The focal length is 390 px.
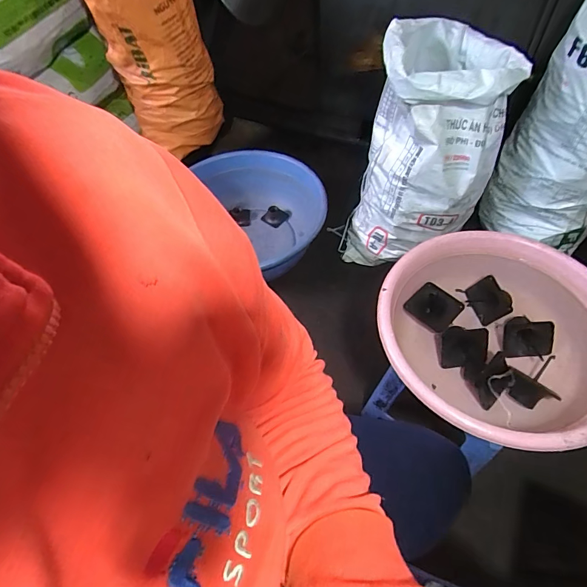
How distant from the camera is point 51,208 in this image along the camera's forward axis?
5.57 inches

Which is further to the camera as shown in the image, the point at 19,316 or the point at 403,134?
the point at 403,134

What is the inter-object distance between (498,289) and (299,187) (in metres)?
0.998

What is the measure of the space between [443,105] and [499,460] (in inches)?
38.59

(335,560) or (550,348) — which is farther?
(550,348)

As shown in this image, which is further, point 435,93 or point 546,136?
point 546,136

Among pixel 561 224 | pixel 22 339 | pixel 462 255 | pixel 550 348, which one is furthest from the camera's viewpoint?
pixel 561 224

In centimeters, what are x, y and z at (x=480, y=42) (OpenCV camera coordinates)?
(58.3, -78.1, 120.3)

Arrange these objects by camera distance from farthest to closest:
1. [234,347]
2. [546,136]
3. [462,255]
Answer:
[546,136] → [462,255] → [234,347]

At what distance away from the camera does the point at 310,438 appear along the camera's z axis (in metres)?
0.282

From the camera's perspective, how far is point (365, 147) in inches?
77.51

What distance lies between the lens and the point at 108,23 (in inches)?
48.28

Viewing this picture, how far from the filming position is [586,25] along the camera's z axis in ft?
3.432

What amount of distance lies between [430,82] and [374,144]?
1.060 ft

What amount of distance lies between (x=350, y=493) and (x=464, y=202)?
1.192 m

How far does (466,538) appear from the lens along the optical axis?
100.8 centimetres

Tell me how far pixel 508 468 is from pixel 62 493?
1174mm

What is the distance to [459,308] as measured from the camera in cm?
81.0

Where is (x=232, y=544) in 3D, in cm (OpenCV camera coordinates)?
(-2.9, 11.8, 18.1)

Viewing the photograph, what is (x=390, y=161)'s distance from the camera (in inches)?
49.66

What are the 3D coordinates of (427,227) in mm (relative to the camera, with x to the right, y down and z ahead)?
(457, -225, 1320)

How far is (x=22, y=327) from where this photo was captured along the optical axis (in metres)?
0.112

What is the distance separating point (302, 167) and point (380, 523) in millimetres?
1498
